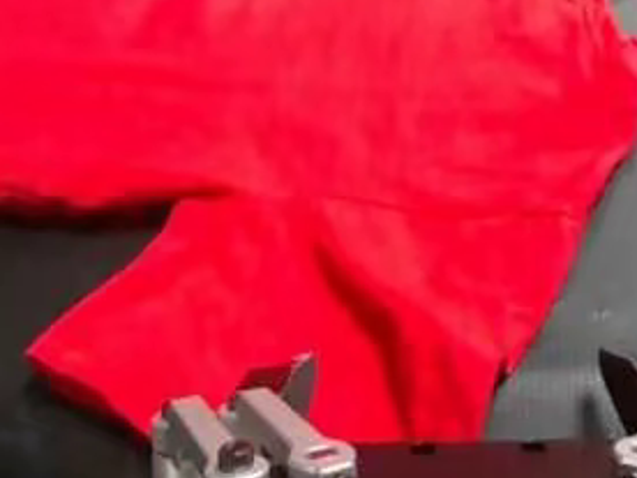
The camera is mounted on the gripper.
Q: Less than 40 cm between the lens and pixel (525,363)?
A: yes
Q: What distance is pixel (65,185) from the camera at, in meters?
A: Close to 0.337 m.
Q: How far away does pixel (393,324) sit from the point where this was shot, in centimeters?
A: Roughly 24.6 cm from the viewpoint.
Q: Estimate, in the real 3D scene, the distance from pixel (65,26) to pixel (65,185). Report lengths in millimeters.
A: About 159 mm apart.
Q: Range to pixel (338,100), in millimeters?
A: About 361 mm.
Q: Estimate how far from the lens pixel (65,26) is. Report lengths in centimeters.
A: Somewhere near 45.4 cm.
